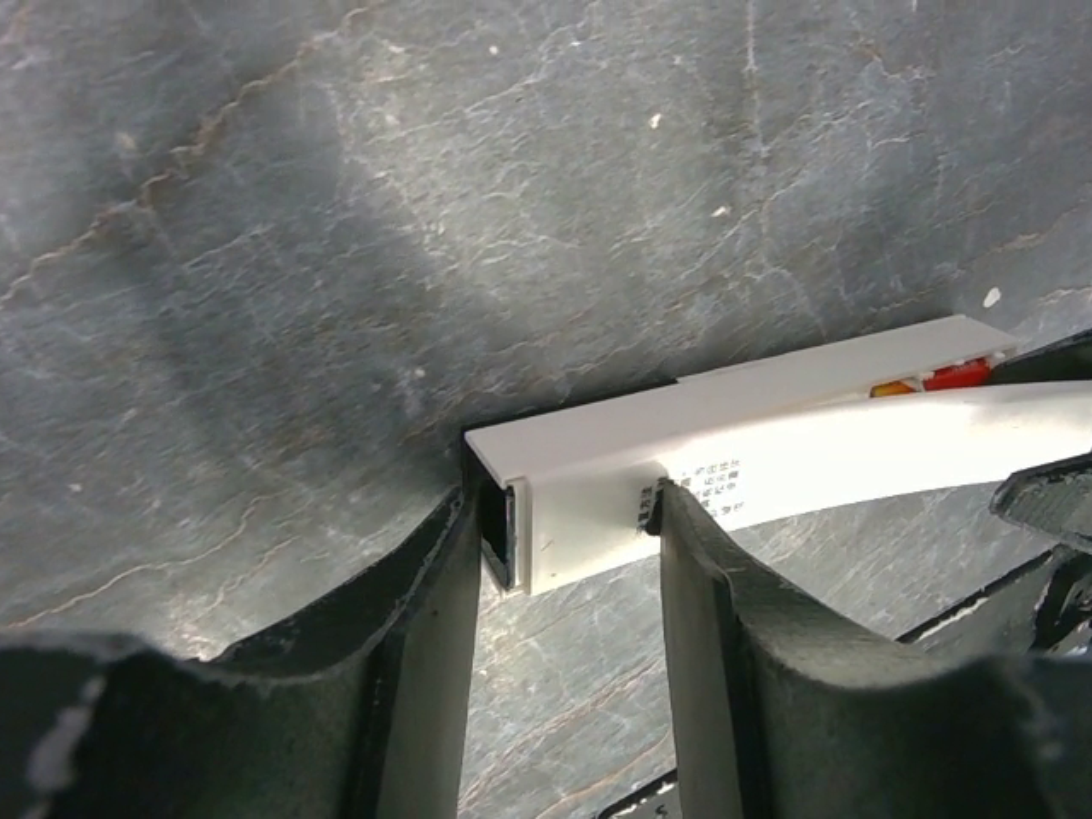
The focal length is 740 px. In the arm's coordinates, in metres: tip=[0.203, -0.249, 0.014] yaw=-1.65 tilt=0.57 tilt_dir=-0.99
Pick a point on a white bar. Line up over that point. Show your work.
White bar: pixel (613, 451)
Going straight down, the gripper lands at: (568, 506)
Gap right in the picture ≈ 0.007 m
Gap up in the picture ≈ 0.015 m
Picture right, in the arm's axes = (cos(yaw), sin(yaw)) = (cos(-1.65), sin(-1.65)) = (-0.079, -0.997)
Picture up, in the arm's axes = (-sin(yaw), cos(yaw)) = (0.997, -0.079)
Move = gap right * picture right + gap up * picture up = 0.007 * (-0.079, -0.997) + 0.015 * (0.997, -0.079) = (0.014, -0.008) m
Goal = tip + move = (0.203, -0.249) + (0.014, -0.008) = (0.217, -0.257) m
Length of the move = sqrt(0.014^2 + (-0.008)^2) = 0.016 m
Lined up to begin with (within 0.02 m)? 0.016 < 0.02, so yes
